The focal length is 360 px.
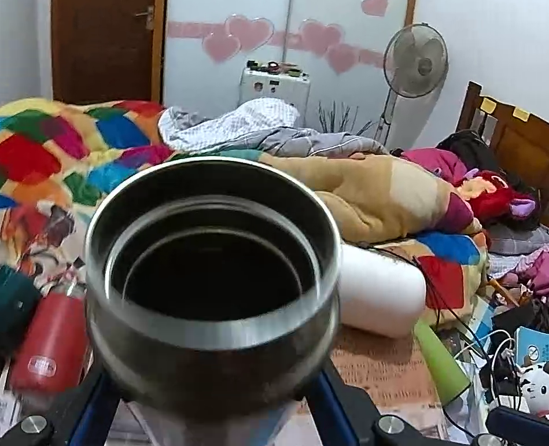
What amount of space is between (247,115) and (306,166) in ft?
1.180

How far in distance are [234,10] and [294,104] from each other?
27.86 inches

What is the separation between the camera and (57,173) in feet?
2.213

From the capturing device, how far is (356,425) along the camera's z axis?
7.6cm

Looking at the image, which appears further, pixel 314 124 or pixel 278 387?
pixel 314 124

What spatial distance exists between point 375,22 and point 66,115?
6.454 ft

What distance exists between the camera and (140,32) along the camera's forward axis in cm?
230.7

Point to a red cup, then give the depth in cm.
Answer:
(51,343), 24.6 cm

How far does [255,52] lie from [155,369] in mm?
2225

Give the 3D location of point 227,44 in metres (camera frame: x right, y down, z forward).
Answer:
(-0.244, -1.087, 1.957)

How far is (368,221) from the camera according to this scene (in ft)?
2.435

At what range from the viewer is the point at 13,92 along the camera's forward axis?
1.844 metres

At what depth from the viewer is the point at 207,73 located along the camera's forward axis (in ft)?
6.657

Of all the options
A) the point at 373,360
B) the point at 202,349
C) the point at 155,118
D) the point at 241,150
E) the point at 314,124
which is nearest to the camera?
the point at 202,349

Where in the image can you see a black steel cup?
(213,309)

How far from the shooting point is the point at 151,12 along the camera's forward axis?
2236 millimetres

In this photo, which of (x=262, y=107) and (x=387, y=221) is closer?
(x=387, y=221)

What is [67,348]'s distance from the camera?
25.4 cm

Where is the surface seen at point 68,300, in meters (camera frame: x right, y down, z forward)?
(-0.193, 0.070, 0.289)
